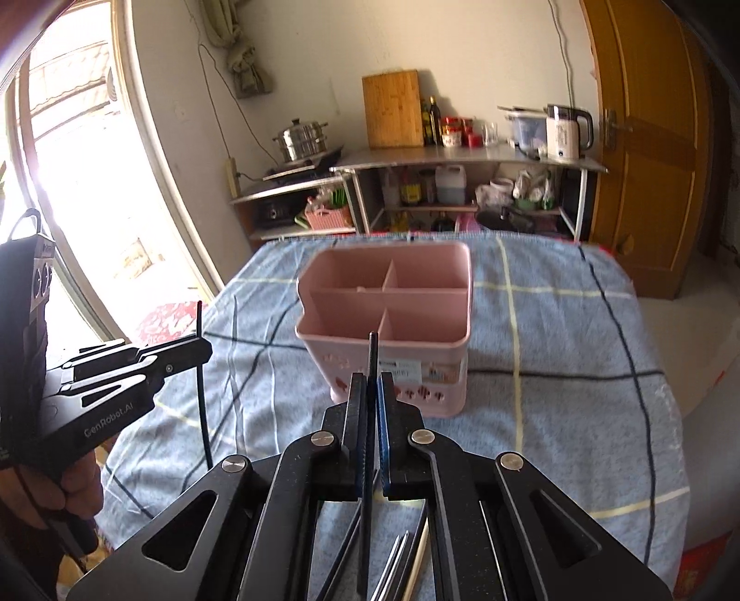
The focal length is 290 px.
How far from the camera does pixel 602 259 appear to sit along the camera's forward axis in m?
0.378

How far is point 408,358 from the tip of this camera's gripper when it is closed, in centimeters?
9.7

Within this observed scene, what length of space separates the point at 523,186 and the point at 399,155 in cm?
64.3

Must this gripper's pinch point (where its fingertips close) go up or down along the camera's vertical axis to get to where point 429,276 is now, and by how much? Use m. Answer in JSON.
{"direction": "up", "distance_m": 0.069}

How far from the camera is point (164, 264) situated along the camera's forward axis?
2955 mm

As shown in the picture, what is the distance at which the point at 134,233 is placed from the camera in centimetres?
284.7

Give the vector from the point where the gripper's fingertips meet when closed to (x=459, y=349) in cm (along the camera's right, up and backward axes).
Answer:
(6.6, 0.8, -7.2)

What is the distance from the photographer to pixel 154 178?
988 millimetres

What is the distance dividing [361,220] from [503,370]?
1154mm

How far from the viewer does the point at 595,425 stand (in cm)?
20.2

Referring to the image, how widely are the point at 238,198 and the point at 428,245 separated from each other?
144.7cm

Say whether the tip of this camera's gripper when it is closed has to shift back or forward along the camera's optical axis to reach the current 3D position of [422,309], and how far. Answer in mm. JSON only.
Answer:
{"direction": "forward", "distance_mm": 111}

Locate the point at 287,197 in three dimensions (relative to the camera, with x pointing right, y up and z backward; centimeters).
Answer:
(-44.2, 62.4, -143.8)

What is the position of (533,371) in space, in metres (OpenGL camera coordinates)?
(0.184, -0.068, -0.274)

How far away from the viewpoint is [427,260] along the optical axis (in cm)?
26.1

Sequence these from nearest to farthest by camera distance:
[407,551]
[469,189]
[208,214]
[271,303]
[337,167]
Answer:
[407,551]
[271,303]
[337,167]
[208,214]
[469,189]

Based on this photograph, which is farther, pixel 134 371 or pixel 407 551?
pixel 407 551

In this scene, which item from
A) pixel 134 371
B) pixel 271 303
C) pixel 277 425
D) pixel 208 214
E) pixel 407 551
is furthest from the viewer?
pixel 208 214

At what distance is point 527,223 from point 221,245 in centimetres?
157.0

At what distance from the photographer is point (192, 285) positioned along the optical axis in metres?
1.992

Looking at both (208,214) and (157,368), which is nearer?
(157,368)

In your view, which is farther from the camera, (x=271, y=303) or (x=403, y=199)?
(x=403, y=199)

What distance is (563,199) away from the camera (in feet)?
3.771

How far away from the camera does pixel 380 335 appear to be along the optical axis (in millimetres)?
236

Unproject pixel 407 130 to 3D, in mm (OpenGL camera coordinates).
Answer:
(203, 939, -1260)

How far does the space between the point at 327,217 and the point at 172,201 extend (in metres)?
0.824

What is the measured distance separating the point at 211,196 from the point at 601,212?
1.954 meters
